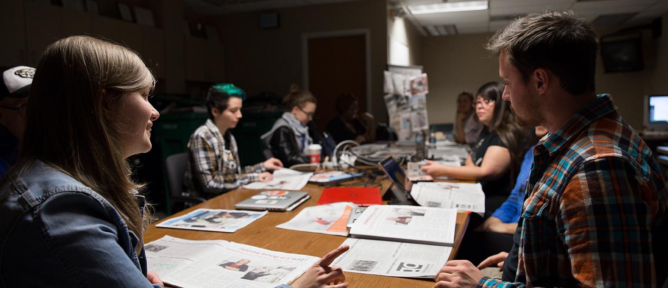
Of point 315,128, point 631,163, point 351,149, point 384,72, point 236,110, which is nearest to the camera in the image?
point 631,163

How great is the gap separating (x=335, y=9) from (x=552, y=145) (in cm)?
532

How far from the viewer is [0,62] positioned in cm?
356

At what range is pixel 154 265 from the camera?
3.81ft

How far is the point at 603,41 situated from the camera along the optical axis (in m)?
8.02

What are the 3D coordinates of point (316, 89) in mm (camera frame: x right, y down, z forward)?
(-263, -797, 6250)

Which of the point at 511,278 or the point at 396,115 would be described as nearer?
the point at 511,278

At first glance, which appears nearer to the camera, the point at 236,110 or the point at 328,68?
the point at 236,110

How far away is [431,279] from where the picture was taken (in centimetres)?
106

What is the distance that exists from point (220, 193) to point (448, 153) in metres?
2.04

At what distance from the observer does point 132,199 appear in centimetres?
84

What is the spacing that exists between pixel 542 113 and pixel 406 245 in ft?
1.75

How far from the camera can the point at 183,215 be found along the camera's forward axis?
1.70 metres

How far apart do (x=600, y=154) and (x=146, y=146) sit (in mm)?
923

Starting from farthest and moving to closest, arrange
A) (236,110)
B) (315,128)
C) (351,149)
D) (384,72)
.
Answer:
(384,72), (315,128), (351,149), (236,110)

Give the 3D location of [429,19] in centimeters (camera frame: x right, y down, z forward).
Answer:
(166, -215, 735)

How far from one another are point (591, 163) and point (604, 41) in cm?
876

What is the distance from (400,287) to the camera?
3.33 ft

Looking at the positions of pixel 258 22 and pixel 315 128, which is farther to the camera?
pixel 258 22

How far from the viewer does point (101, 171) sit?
773 mm

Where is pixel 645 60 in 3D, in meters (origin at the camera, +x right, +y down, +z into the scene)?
(5.83, -1.57, 7.94)

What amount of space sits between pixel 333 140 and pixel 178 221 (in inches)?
139

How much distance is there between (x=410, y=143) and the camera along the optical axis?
407 centimetres
